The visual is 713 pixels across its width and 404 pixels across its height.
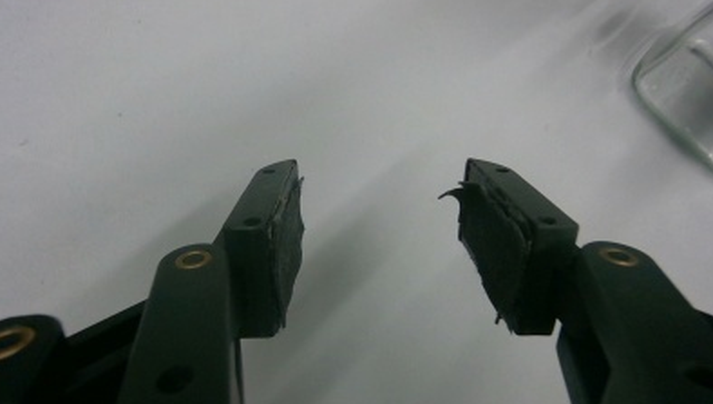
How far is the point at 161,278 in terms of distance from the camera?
0.068 m

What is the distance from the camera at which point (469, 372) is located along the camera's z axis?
0.134 metres

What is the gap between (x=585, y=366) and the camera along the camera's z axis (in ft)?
0.221

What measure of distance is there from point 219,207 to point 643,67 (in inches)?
8.52

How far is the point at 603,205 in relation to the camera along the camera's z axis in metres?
0.168

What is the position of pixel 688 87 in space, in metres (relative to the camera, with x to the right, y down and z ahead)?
(0.171, -0.059, 0.201)

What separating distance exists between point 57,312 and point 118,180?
43 millimetres

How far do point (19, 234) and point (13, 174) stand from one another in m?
0.020

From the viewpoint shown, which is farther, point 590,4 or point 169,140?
point 590,4

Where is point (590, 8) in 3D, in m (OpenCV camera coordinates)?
(0.124, -0.102, 0.205)

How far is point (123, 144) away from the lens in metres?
0.134

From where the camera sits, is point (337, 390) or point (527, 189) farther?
point (337, 390)

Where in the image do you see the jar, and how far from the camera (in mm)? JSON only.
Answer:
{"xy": [693, 89], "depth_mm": 202}

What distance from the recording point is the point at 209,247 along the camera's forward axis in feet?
0.254

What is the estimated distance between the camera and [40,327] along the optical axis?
60 mm

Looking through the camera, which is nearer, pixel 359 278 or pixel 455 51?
pixel 359 278

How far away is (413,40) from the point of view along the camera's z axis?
17.4cm

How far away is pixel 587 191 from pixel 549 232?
0.113m
